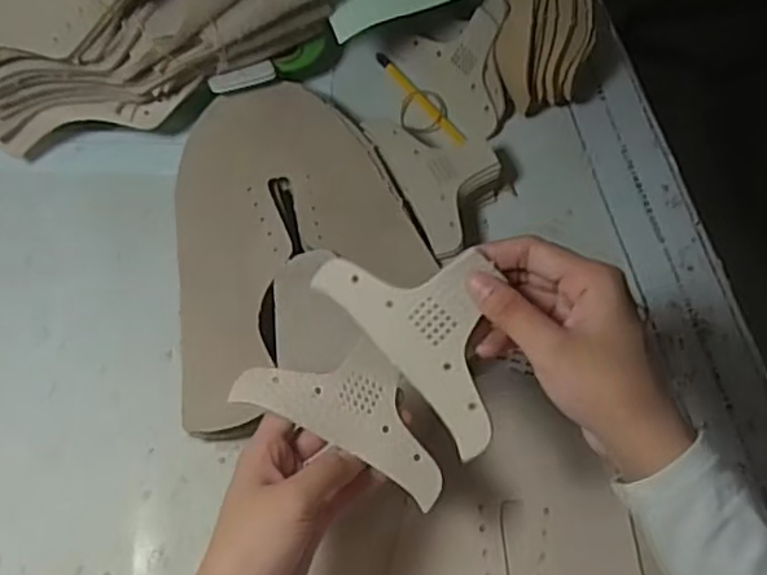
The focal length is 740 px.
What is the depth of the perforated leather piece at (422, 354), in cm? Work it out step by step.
Edges: (326, 261), (487, 446)
Physical span across the line of sight ~ 12.4 cm
Span in the image = sqrt((487 - 326)**2 + (446 - 261)**2) = 245 px
Distance = focal length * physical span / span in the image = 740 * 12.4 / 245 = 37.5 cm
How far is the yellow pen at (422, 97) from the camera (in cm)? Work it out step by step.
Edges: (376, 54), (463, 144)
Physical span across the line of sight ~ 10.6 cm
Span in the image = sqrt((463 - 376)**2 + (144 - 54)**2) = 125 px
Distance = focal length * physical span / span in the image = 740 * 10.6 / 125 = 62.8 cm
